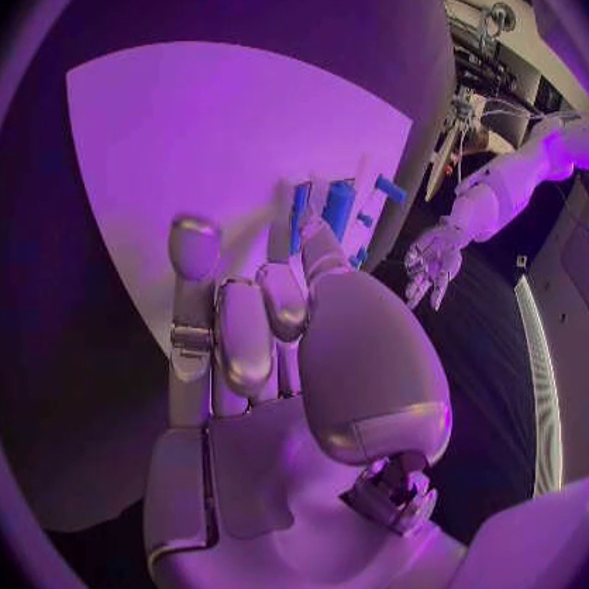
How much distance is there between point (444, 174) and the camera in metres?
1.206

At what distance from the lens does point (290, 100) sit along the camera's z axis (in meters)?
0.097

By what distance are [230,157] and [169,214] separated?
4.2cm

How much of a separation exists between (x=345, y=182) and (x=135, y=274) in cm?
16.7

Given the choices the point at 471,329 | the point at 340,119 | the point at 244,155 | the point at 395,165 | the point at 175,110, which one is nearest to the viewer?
the point at 175,110

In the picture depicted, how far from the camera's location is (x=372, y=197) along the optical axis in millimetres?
255

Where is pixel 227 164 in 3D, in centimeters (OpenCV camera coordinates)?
(-3.9, -5.9, 9.4)

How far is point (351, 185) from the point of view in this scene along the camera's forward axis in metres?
0.160

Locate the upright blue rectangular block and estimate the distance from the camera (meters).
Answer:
(338, 207), 0.154 meters

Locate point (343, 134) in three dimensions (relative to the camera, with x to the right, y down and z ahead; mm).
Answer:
(44, -118, 146)

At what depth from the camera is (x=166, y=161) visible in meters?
0.070

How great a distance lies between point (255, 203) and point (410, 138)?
13.84 inches

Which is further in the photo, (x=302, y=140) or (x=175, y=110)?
(x=302, y=140)

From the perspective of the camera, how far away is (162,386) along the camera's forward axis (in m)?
0.136

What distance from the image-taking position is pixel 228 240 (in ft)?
0.407

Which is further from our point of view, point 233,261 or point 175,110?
point 233,261

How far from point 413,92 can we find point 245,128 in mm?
296

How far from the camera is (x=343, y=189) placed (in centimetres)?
14.9
